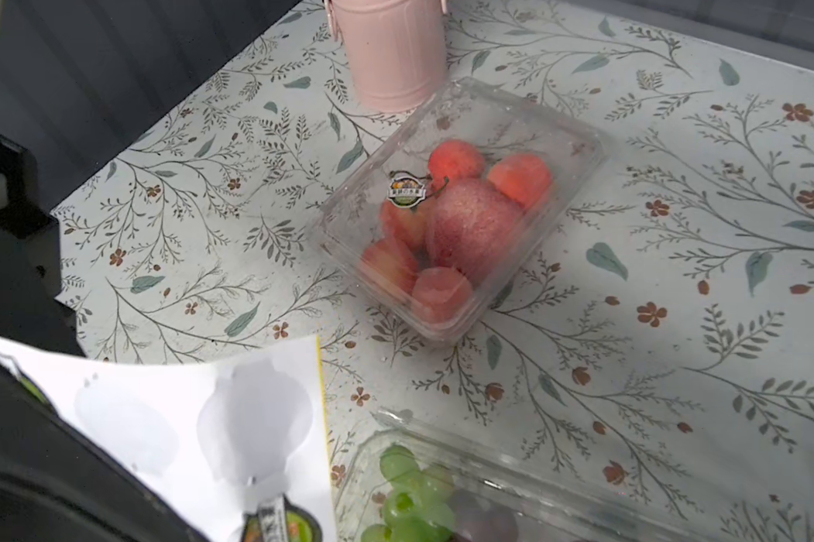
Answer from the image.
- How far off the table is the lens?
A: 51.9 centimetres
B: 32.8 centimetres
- B
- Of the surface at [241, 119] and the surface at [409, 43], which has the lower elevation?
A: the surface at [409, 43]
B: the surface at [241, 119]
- B
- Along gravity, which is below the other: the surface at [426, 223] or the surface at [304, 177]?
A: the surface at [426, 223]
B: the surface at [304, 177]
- B
